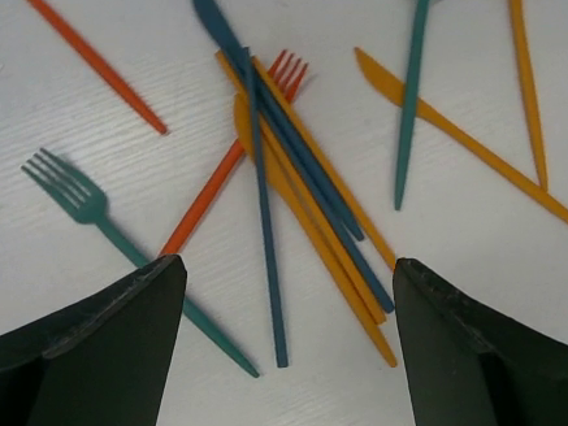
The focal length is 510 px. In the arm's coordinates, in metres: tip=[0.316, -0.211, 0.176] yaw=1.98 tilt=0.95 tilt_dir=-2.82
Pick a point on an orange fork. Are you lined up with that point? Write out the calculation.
Orange fork: pixel (290, 72)
Where the gripper would land, going straight down: (267, 254)
Error right in the picture ≈ 0.012 m
Error up in the picture ≈ 0.109 m
Picture right, in the arm's axes = (cos(yaw), sin(yaw)) = (cos(1.98), sin(1.98)) = (-0.398, 0.917)
Picture up, in the arm's axes = (-sin(yaw), cos(yaw)) = (-0.917, -0.398)
Move = error right * picture right + error up * picture up = 0.012 * (-0.398, 0.917) + 0.109 * (-0.917, -0.398) = (-0.105, -0.032) m
Goal = tip + move = (0.316, -0.211) + (-0.105, -0.032) = (0.211, -0.243) m
Distance to move = sqrt((-0.105)^2 + (-0.032)^2) = 0.110 m
Lined up (within 0.02 m)? 0.110 >= 0.02, so no
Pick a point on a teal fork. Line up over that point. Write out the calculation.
Teal fork: pixel (73, 191)
Where the gripper would land, going straight down: (267, 254)
Error right in the picture ≈ -0.113 m
Error up in the picture ≈ 0.036 m
Picture right, in the arm's axes = (cos(yaw), sin(yaw)) = (cos(1.98), sin(1.98)) = (-0.398, 0.917)
Picture up, in the arm's axes = (-sin(yaw), cos(yaw)) = (-0.917, -0.398)
Move = error right * picture right + error up * picture up = -0.113 * (-0.398, 0.917) + 0.036 * (-0.917, -0.398) = (0.012, -0.118) m
Goal = tip + move = (0.316, -0.211) + (0.012, -0.118) = (0.328, -0.329) m
Distance to move = sqrt(0.012^2 + (-0.118)^2) = 0.119 m
Already lined up (within 0.02 m)? 0.119 >= 0.02, so no
